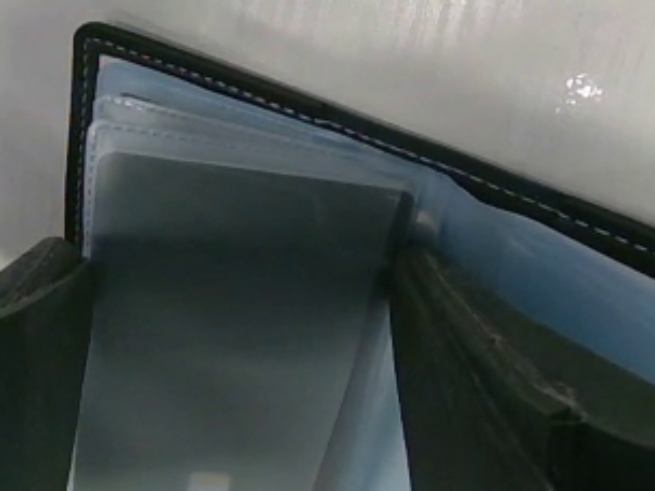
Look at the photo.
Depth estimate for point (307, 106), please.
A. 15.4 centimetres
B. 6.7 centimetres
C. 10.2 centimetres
A
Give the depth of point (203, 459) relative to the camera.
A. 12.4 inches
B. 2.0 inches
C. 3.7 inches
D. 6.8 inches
D
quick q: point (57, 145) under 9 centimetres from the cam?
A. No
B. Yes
A
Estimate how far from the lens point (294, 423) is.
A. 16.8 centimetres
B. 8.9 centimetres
A
